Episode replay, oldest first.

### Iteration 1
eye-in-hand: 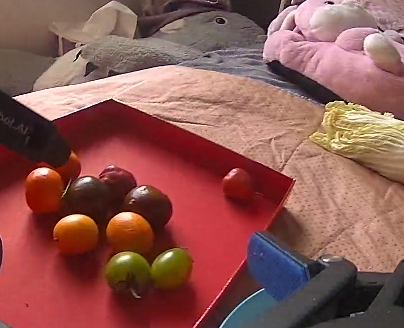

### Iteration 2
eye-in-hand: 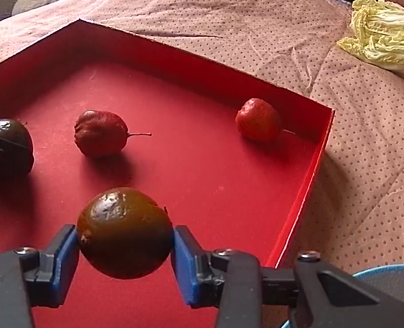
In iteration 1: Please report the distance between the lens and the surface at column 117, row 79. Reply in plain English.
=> The depth is 621 millimeters.
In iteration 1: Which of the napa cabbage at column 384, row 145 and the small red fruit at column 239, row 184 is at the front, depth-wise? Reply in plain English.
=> It looks like the small red fruit is nearer.
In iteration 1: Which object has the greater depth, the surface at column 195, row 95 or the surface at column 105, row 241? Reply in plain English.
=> the surface at column 195, row 95
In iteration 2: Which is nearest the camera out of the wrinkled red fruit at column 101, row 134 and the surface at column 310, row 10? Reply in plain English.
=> Pretty sure it's the wrinkled red fruit at column 101, row 134.
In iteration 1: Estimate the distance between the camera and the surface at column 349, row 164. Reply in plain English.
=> I'd estimate 462 millimeters.
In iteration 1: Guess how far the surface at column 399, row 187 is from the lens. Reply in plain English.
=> Around 440 millimeters.
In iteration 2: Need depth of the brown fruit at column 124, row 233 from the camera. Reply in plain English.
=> 128 millimeters or so.
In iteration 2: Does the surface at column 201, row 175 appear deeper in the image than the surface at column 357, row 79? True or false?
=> False.
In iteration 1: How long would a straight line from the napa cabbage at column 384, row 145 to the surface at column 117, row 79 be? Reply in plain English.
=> Approximately 435 millimeters.
